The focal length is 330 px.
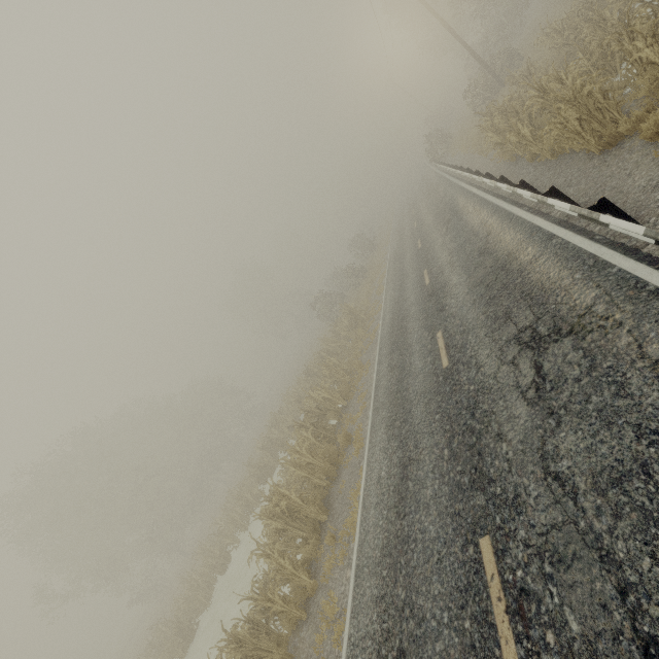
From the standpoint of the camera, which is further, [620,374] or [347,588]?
[347,588]

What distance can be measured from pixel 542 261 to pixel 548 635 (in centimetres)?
629

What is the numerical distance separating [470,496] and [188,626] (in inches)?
782

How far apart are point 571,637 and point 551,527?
37.6 inches

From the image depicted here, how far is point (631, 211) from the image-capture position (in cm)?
575

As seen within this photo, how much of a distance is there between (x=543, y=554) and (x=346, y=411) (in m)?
10.8

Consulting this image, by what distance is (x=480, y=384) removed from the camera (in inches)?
250

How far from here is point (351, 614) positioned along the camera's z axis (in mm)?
6141

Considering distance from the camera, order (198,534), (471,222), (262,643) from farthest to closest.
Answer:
(198,534), (471,222), (262,643)

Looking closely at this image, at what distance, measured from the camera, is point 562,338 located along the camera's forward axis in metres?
5.20

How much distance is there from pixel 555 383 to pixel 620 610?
8.80 feet

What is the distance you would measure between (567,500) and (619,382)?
5.12 ft

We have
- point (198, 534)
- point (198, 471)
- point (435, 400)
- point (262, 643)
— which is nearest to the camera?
point (435, 400)

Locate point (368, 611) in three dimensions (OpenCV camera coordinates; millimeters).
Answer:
(671, 4894, 5727)

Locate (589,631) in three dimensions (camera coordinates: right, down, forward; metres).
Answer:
(2.31, 2.68, 2.93)

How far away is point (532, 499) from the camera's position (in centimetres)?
409

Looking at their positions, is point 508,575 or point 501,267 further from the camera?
point 501,267

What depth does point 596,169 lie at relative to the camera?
7461 millimetres

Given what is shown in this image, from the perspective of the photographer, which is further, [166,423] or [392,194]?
[392,194]

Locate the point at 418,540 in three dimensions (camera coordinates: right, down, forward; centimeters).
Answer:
(149, 351, 550)
